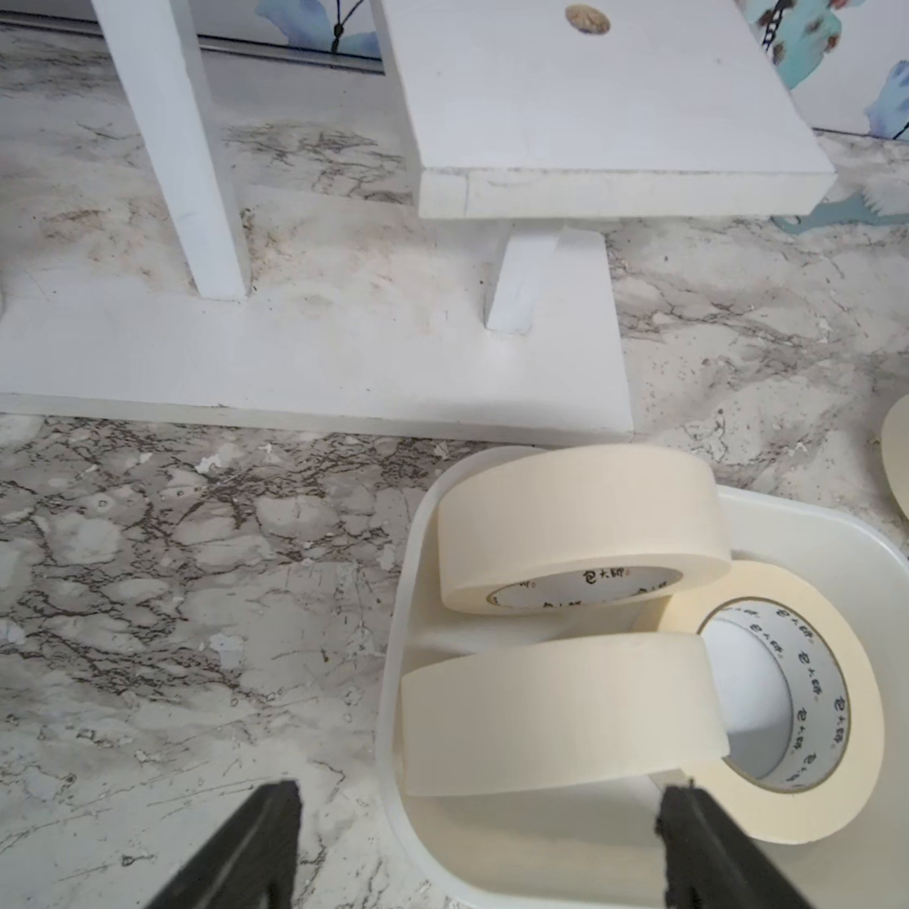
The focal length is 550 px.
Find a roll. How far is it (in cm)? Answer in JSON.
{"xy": [594, 526], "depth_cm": 17.8}
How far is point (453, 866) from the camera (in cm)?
18.9
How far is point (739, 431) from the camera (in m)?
0.36
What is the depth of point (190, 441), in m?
0.28
